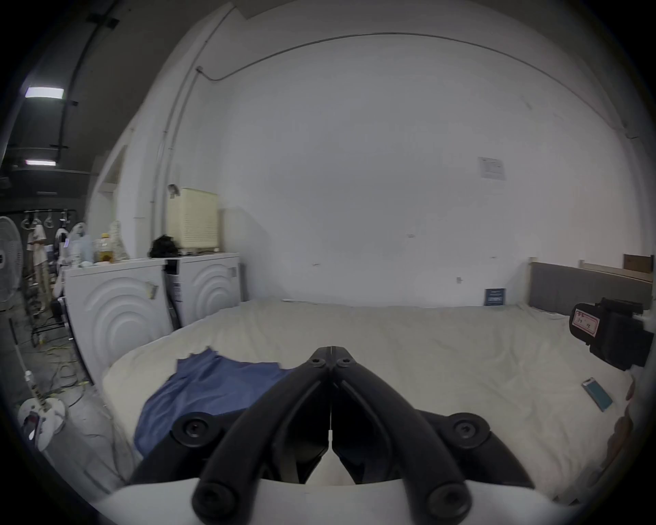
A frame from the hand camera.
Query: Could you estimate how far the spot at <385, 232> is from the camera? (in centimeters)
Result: About 122.1 cm.
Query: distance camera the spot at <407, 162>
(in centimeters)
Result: About 113.5 cm.
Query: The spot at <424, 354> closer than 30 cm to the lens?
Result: No.
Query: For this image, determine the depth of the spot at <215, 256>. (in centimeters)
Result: About 114.6 cm.
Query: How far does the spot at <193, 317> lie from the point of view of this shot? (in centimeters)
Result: About 94.0 cm.
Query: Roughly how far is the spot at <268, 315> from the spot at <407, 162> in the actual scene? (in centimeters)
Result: About 130.0 cm.
